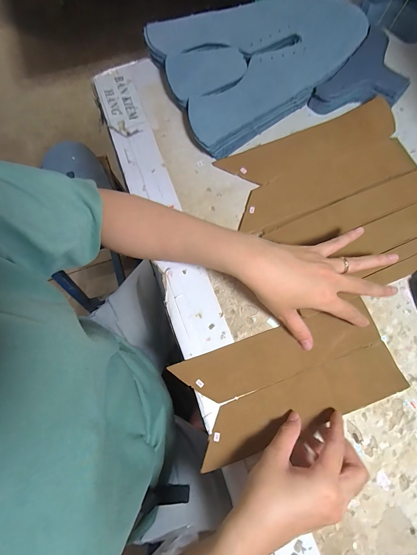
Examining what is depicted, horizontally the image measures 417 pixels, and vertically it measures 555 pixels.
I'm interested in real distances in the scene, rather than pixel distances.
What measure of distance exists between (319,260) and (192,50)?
351 mm

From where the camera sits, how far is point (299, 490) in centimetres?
22.4

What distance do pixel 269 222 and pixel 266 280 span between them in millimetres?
111

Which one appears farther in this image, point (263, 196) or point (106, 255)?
point (106, 255)

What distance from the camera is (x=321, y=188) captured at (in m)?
0.370

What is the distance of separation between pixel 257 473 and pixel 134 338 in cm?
32.2

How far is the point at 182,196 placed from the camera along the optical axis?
0.378 metres

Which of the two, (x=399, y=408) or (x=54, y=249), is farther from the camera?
(x=399, y=408)

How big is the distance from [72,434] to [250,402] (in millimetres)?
182

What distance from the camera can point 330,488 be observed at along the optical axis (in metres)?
0.224

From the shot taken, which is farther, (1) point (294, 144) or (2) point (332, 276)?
(1) point (294, 144)

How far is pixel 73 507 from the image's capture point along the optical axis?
16.9cm

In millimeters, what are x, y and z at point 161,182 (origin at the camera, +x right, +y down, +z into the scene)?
(-63, -126, 385)

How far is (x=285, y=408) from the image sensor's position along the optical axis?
302mm

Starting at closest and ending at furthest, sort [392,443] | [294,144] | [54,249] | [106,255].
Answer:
[54,249] → [392,443] → [294,144] → [106,255]

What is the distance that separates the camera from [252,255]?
0.272 meters

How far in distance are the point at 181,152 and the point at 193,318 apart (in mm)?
227

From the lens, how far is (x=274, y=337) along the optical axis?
32.5 centimetres

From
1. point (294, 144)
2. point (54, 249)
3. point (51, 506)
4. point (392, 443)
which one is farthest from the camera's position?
point (294, 144)

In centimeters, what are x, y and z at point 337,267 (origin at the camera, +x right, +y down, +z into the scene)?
(13.0, -0.9, 29.3)

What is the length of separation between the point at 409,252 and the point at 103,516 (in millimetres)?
399

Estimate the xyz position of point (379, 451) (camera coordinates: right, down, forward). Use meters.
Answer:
(0.177, 0.181, 0.294)

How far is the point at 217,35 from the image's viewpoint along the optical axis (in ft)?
1.374
